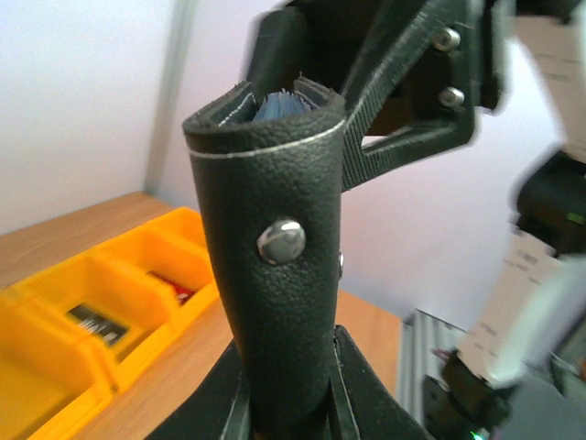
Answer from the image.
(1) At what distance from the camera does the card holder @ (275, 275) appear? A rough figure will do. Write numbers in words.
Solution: Fifty millimetres.
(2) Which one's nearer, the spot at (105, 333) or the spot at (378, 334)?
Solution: The spot at (105, 333).
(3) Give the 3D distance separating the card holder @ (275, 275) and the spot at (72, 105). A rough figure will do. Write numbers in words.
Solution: Seven hundred twenty-nine millimetres.
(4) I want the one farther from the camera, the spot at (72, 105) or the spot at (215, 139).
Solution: The spot at (72, 105).
